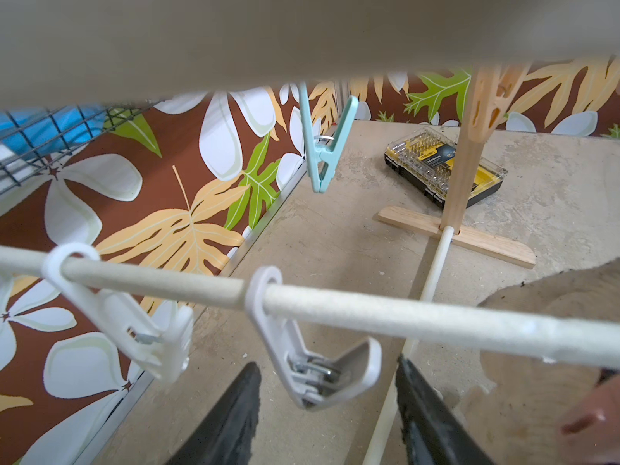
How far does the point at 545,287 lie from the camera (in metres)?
0.155

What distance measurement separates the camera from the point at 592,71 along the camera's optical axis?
0.447m

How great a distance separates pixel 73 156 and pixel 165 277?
280 millimetres

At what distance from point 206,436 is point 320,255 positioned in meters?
0.356

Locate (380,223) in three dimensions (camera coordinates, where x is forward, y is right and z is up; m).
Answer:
(0.436, 0.122, 0.016)

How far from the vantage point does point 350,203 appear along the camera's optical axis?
0.483 metres

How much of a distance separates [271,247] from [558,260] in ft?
1.388

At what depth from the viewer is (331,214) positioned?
1.553ft

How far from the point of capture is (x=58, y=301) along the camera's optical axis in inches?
11.26

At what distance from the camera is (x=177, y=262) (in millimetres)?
395

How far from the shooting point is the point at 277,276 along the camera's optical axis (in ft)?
0.239

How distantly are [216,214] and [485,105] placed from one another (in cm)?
38.5

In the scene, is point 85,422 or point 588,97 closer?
point 85,422

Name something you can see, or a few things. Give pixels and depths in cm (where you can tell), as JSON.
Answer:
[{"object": "wooden stand", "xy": [460, 236], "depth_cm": 36.8}, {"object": "teal clip", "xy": [323, 160], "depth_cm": 16.3}, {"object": "white clip", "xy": [323, 374]}, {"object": "bit case", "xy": [444, 169]}]

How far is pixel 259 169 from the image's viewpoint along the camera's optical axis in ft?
1.655

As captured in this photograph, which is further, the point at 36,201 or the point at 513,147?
the point at 513,147

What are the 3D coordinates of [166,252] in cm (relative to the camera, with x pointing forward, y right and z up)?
(37.7, -19.5, -2.5)

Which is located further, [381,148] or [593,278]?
[381,148]
